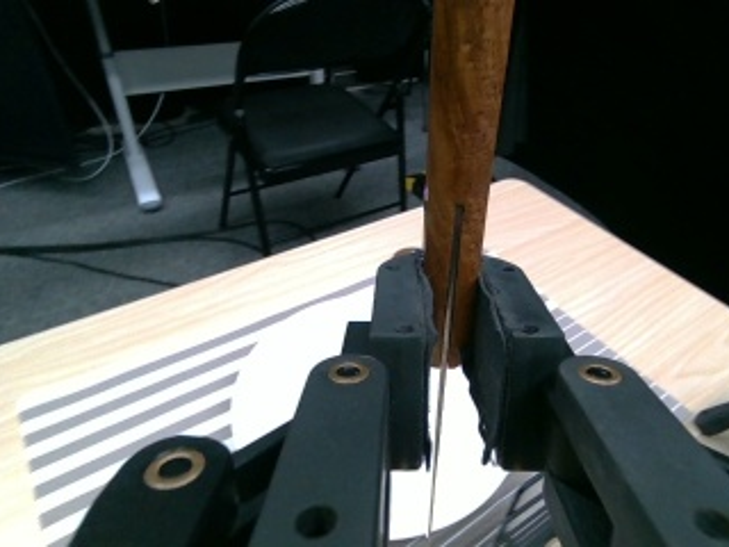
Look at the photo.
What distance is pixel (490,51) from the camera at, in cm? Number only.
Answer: 7.2
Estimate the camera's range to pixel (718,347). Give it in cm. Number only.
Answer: 45.0
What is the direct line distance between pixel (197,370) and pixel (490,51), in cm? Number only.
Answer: 40.0
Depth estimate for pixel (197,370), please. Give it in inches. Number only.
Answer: 16.6
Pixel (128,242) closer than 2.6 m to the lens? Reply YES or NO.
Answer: YES
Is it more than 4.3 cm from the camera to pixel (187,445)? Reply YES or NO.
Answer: YES
